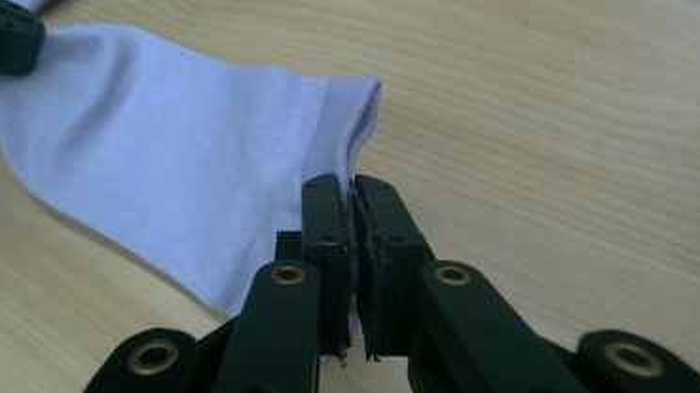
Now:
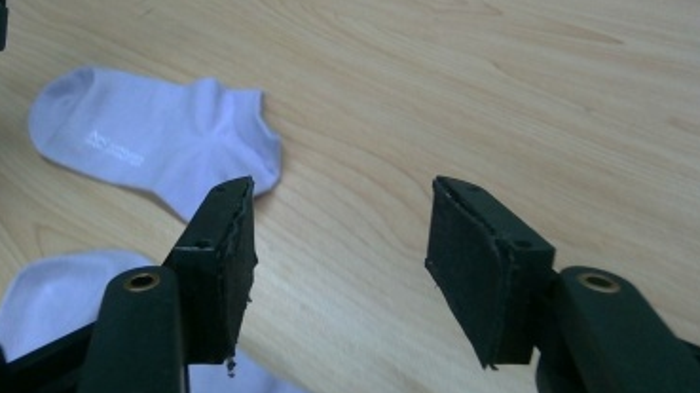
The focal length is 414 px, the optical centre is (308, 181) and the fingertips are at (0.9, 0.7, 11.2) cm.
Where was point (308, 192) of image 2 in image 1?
out of view
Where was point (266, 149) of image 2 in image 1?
out of view
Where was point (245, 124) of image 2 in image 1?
out of view
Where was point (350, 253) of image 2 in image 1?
[148, 18]
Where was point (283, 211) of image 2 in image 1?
[100, 0]
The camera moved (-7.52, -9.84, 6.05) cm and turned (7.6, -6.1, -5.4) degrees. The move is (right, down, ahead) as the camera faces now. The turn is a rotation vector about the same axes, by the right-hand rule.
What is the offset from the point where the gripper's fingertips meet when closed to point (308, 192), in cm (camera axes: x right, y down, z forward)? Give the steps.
Same point in image 1: out of view, so can't triangulate
Estimated depth ≈ 21.0 cm
Right of the camera = (x − centre x) × depth / focal length = (308 − 308) × 21.0 / 414 = 0.0 cm
Down from the camera = (y − centre y) × depth / focal length = (192 − 181) × 21.0 / 414 = 0.6 cm
From the fingertips = (right, down, depth) − fingertips = (0.0, 0.6, 21.0) − (0.9, 0.7, 11.2) = (-0.9, -0.1, 9.8) cm
Between the fingers? no
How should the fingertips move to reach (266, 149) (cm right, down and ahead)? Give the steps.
Same point in image 1: out of view, so can't triangulate
Estimated depth ≈ 21.8 cm
Right of the camera = (x − centre x) × depth / focal length = (266 − 308) × 21.8 / 414 = -2.2 cm
Down from the camera = (y − centre y) × depth / focal length = (149 − 181) × 21.8 / 414 = -1.7 cm
From the fingertips = (right, down, depth) − fingertips = (-2.2, -1.7, 21.8) − (0.9, 0.7, 11.2) = (-3.1, -2.4, 10.6) cm
Between the fingers? no
